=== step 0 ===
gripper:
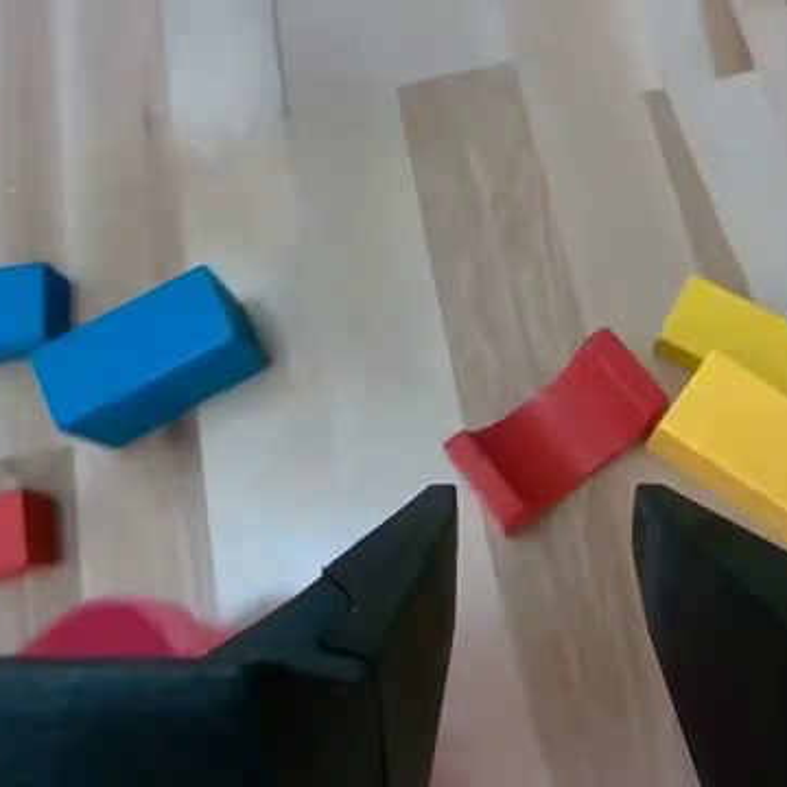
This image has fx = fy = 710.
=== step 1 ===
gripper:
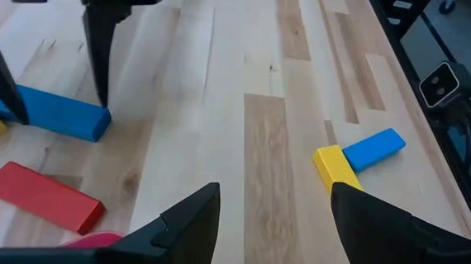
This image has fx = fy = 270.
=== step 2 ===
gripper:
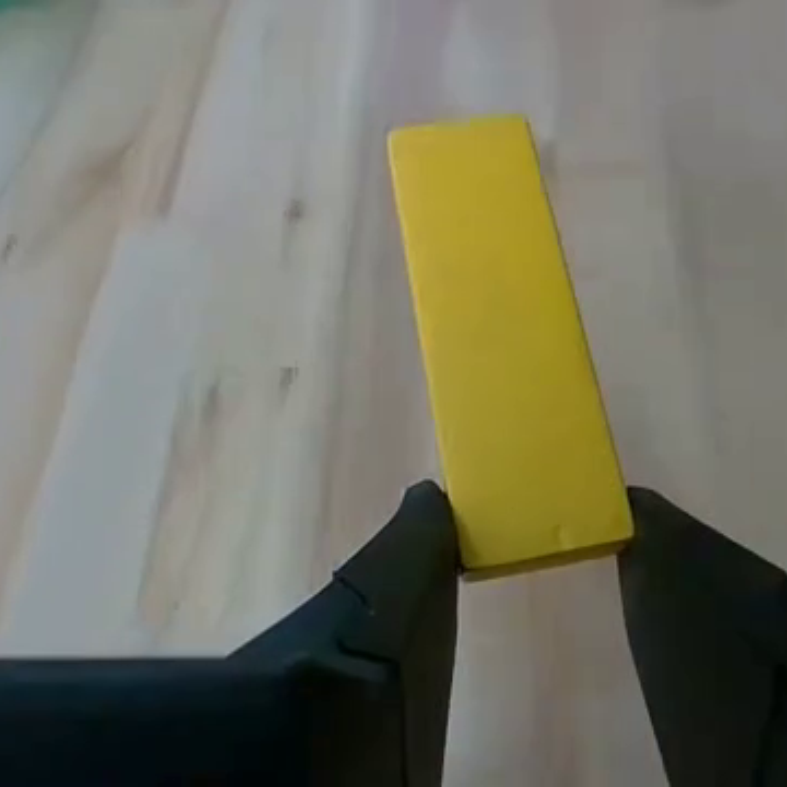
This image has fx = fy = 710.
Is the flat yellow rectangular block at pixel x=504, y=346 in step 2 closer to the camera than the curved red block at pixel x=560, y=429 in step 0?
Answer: yep
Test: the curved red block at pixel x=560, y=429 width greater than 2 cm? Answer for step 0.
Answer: yep
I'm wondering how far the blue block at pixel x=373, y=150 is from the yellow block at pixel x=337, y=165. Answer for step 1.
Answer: 4.8 cm
